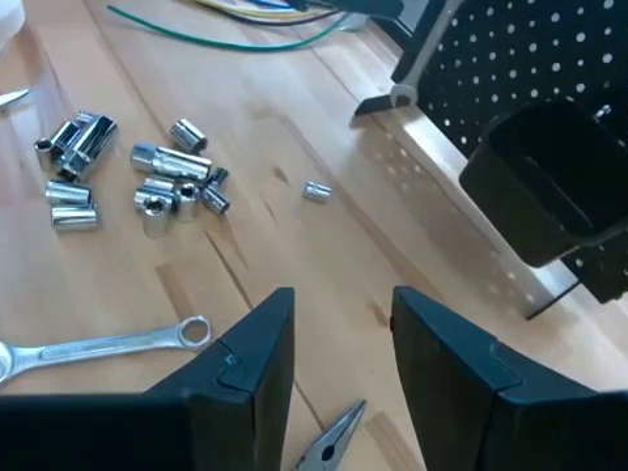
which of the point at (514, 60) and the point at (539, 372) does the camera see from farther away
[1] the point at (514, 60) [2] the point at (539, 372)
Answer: 1
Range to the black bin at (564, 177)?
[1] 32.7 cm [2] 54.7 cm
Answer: 1
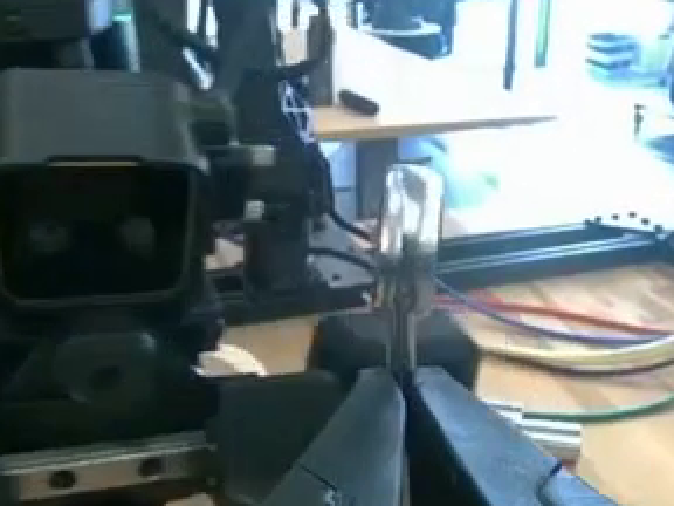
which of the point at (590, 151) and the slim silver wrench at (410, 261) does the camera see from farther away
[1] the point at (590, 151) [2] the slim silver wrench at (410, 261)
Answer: 1
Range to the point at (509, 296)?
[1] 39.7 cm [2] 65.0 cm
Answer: 2
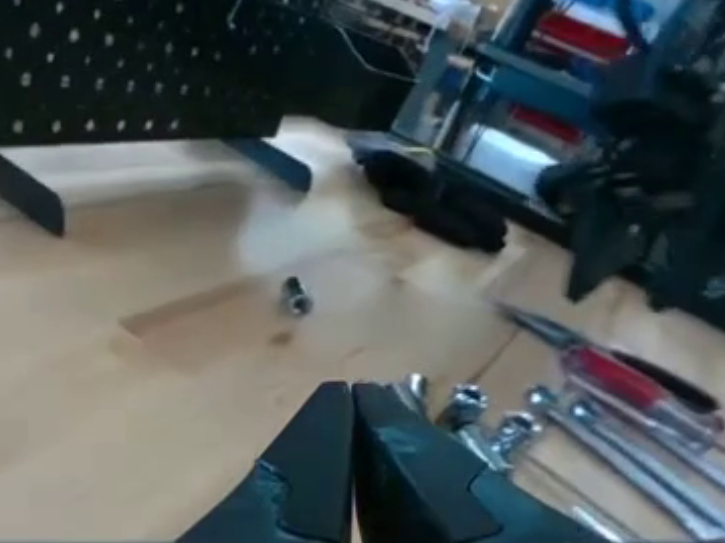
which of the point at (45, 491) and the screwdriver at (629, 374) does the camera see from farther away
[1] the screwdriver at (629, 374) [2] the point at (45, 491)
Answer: 1
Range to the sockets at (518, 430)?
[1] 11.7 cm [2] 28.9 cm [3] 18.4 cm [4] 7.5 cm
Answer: 2
